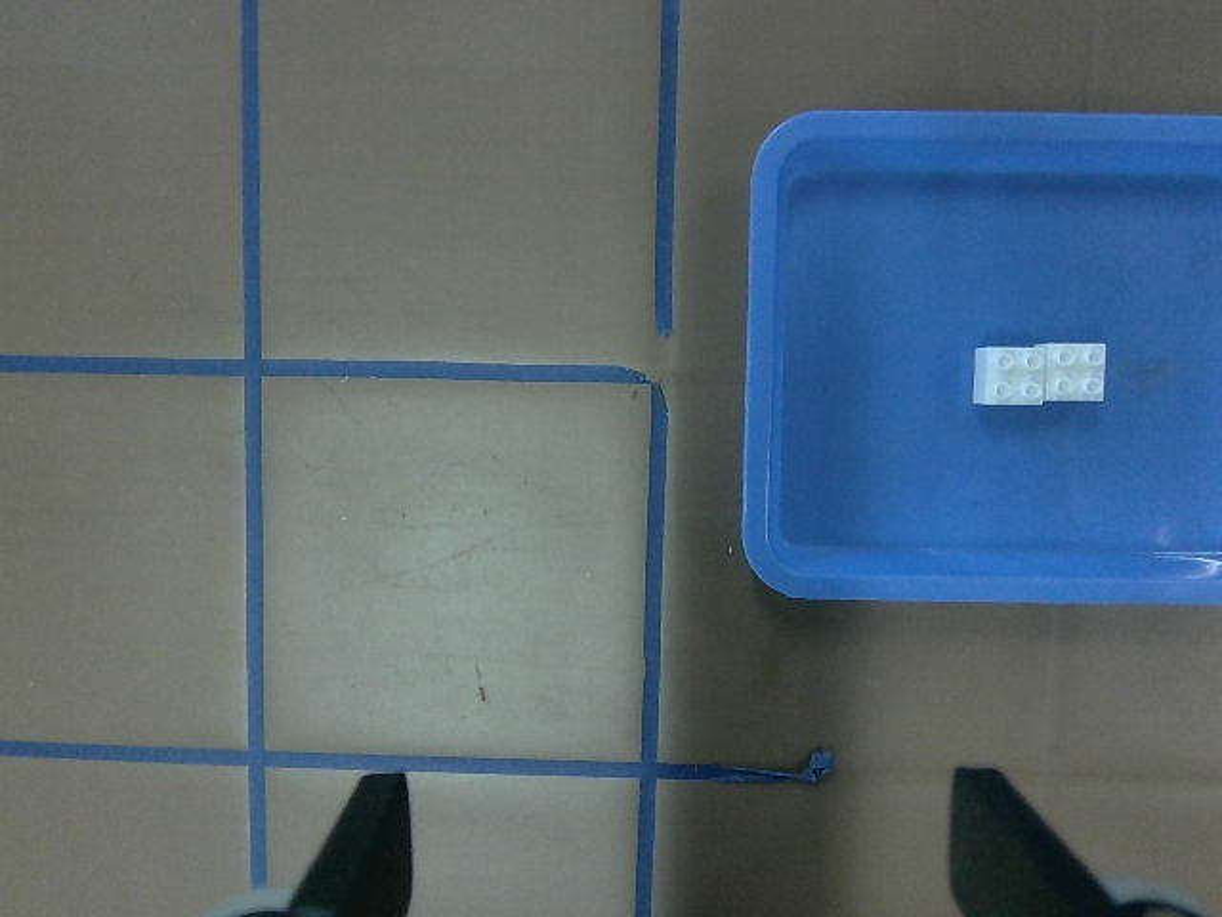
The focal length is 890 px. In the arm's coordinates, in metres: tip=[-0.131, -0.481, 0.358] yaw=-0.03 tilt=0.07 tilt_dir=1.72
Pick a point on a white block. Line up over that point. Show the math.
White block: pixel (1007, 373)
Spot straight below the gripper: (649, 531)
Offset right in the picture ≈ 0.199 m
Offset up in the picture ≈ 0.089 m
Picture right, in the arm's axes = (cos(yaw), sin(yaw)) = (cos(-0.03), sin(-0.03)) = (1.000, -0.030)
Picture up, in the arm's axes = (-sin(yaw), cos(yaw)) = (0.030, 1.000)
Move = offset right × picture right + offset up × picture up = 0.199 × (1.000, -0.030) + 0.089 × (0.030, 1.000) = (0.202, 0.083) m
Target = tip + move = (-0.131, -0.481) + (0.202, 0.083) = (0.071, -0.398) m
Length of the move = √(0.202² + 0.083²) = 0.218 m
Lined up before moving (within 0.02 m)? 0.218 ≥ 0.02, so no
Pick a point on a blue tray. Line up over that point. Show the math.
Blue tray: pixel (919, 239)
Spot straight below the gripper: (649, 531)
Offset right in the picture ≈ 0.156 m
Offset up in the picture ≈ 0.167 m
Picture right, in the arm's axes = (cos(yaw), sin(yaw)) = (cos(-0.03), sin(-0.03)) = (1.000, -0.030)
Picture up, in the arm's axes = (-sin(yaw), cos(yaw)) = (0.030, 1.000)
Move = offset right × picture right + offset up × picture up = 0.156 × (1.000, -0.030) + 0.167 × (0.030, 1.000) = (0.161, 0.162) m
Target = tip + move = (-0.131, -0.481) + (0.161, 0.162) = (0.030, -0.319) m
Length of the move = √(0.161² + 0.162²) = 0.228 m
Lined up before moving (within 0.02 m)? 0.228 ≥ 0.02, so no
